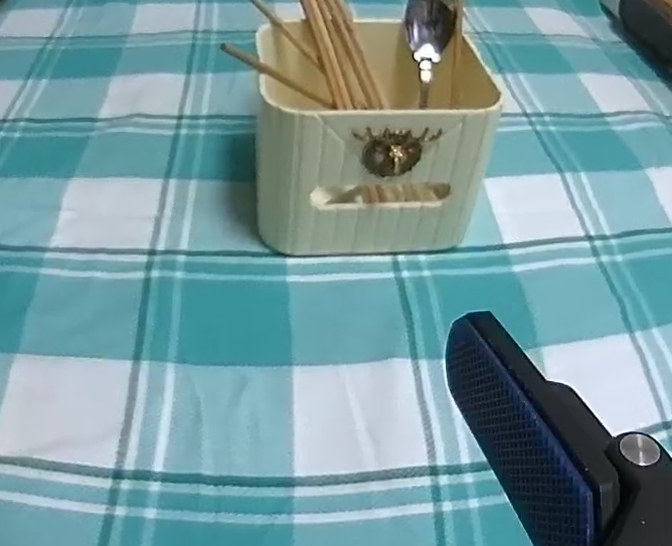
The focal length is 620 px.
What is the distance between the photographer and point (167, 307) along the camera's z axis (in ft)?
1.33

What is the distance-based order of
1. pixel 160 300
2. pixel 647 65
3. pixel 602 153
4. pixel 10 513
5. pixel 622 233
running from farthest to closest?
pixel 647 65, pixel 602 153, pixel 622 233, pixel 160 300, pixel 10 513

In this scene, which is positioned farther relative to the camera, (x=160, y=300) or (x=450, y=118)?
(x=160, y=300)

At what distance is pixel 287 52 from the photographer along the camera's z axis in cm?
44.3

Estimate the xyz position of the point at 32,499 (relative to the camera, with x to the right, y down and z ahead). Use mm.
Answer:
(-156, 134, 301)

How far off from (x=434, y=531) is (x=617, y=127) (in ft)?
1.51

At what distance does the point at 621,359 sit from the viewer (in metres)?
0.41

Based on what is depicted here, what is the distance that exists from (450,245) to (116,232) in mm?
250

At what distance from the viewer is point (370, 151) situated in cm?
38.2

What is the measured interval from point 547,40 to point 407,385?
1.749 ft

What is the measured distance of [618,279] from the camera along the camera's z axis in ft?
1.50

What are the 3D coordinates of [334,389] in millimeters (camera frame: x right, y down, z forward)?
(1, 71, 378)

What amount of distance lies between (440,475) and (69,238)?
309 millimetres

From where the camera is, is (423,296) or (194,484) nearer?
(194,484)

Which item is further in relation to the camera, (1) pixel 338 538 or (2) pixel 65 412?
(2) pixel 65 412

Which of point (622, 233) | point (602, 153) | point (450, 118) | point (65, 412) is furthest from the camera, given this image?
point (602, 153)

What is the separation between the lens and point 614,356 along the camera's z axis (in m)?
0.41

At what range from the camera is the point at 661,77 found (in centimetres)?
68.8

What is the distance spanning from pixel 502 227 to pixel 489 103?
0.389ft

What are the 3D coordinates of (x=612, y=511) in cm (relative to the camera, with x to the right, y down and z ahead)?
(3.9, 3.4, 7.5)

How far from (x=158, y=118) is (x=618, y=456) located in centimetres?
53.4

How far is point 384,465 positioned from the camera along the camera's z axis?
0.35m

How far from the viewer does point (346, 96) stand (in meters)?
0.44
